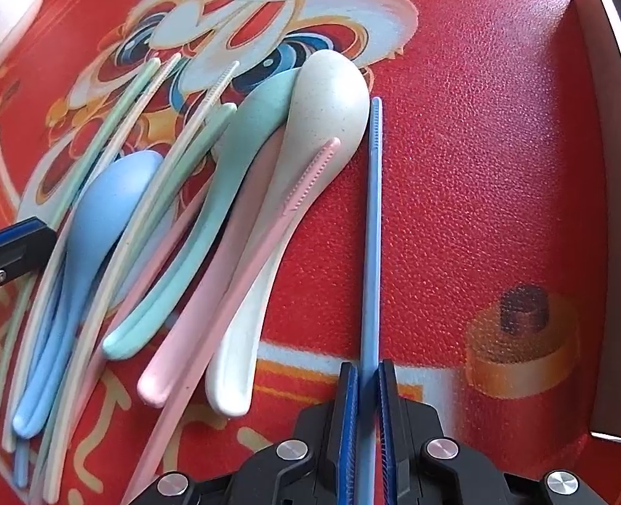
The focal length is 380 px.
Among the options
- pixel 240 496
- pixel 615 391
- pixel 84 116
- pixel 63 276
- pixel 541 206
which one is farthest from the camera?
pixel 84 116

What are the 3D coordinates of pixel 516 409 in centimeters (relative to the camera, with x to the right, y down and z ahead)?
(7.1, 5.5, 11.1)

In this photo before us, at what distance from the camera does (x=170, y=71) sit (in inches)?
7.49

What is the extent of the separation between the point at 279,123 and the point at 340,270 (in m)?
0.06

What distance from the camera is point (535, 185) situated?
13.5 centimetres

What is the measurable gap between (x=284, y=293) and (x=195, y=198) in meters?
0.06

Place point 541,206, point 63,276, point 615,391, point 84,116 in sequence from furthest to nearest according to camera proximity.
point 84,116 > point 63,276 > point 541,206 > point 615,391

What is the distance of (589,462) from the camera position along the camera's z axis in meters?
0.10

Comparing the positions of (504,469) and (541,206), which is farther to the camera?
(541,206)

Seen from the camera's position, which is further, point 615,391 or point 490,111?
point 490,111

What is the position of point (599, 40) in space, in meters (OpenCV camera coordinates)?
(0.144, -0.118, 0.133)

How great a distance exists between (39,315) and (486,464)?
0.606 ft

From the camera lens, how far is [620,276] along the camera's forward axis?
0.11m

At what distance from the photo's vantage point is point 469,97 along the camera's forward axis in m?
0.15

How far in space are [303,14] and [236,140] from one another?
4.27 inches

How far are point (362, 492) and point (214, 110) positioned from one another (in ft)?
0.57

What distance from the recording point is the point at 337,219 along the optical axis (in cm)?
14.5

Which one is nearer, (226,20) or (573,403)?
(573,403)

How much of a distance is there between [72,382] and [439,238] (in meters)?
0.16

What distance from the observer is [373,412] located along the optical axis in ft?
0.38

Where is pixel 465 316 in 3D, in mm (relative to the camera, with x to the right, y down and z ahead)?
(54, 22, 125)

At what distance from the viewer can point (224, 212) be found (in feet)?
0.46

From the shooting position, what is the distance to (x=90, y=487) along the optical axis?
0.13 m
